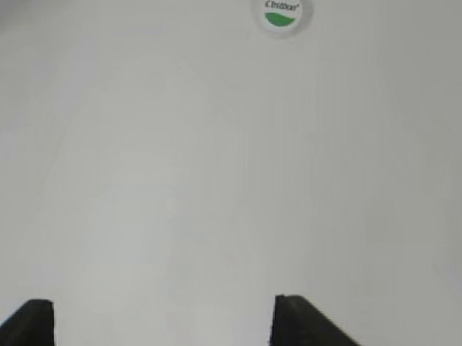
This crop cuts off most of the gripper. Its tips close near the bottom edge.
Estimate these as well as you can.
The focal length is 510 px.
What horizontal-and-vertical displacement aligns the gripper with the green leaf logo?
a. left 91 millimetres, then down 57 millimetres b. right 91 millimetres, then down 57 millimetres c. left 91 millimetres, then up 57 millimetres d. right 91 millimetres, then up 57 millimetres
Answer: d. right 91 millimetres, then up 57 millimetres
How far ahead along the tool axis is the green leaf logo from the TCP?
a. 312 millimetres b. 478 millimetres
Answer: a. 312 millimetres
